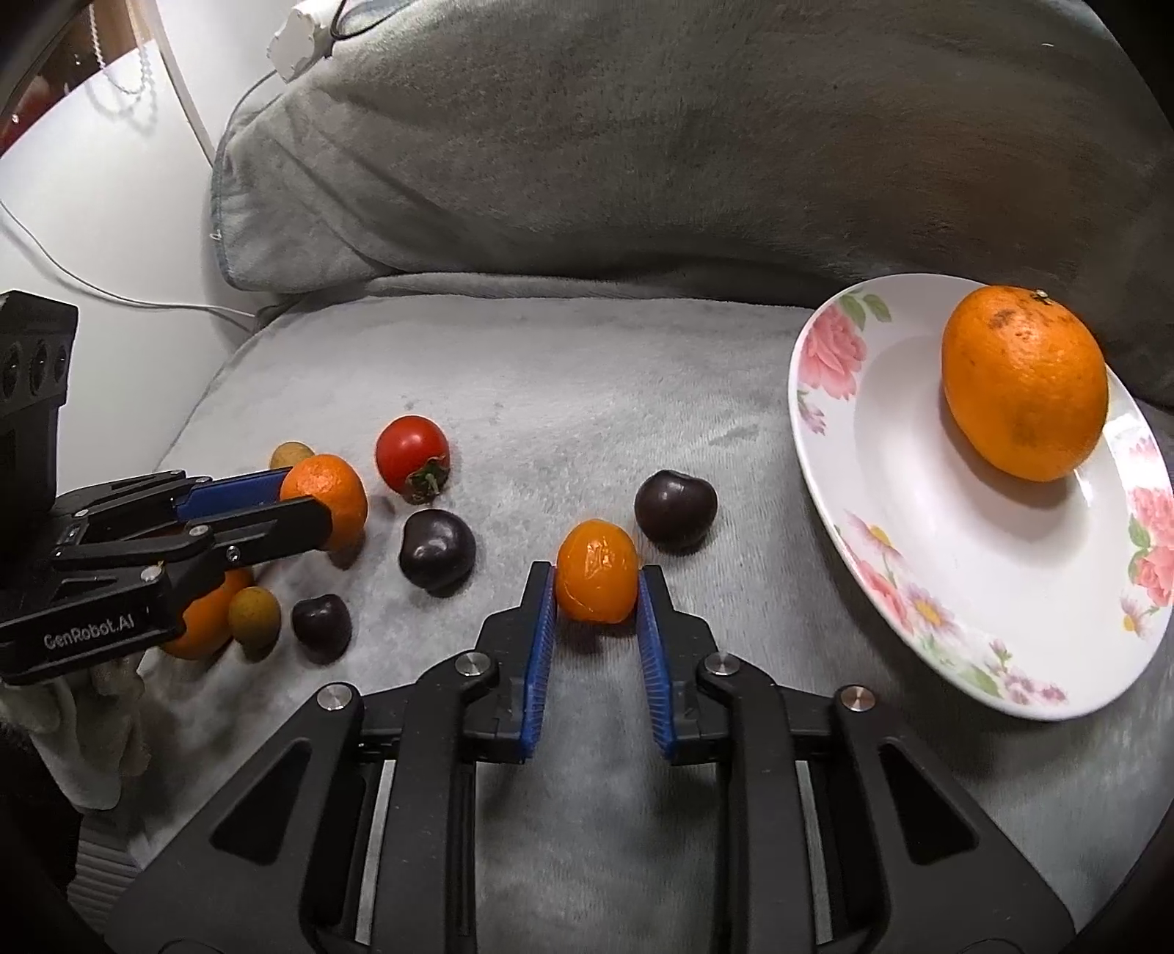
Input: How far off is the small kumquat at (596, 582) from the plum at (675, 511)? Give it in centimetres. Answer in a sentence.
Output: The actual distance between the plum at (675, 511) and the small kumquat at (596, 582) is close to 3.3 cm.
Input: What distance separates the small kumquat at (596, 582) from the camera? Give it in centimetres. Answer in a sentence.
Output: In this image, the depth of the small kumquat at (596, 582) is roughly 11.2 cm.
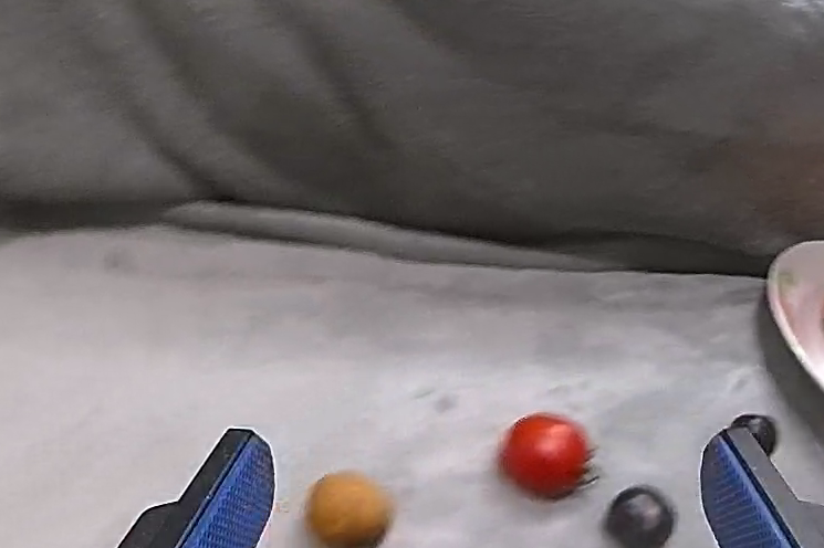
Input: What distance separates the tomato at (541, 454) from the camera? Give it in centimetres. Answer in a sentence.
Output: In this image, the depth of the tomato at (541, 454) is roughly 25.1 cm.
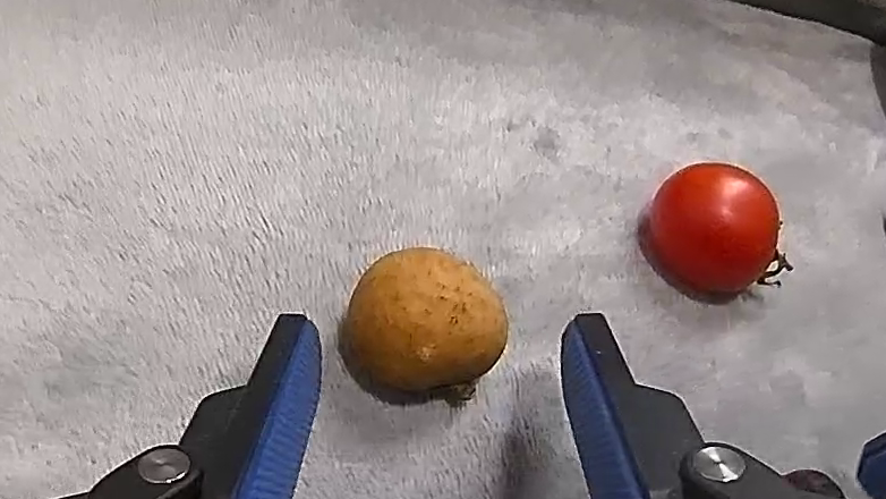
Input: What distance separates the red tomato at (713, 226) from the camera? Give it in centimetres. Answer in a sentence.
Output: In this image, the depth of the red tomato at (713, 226) is roughly 15.3 cm.
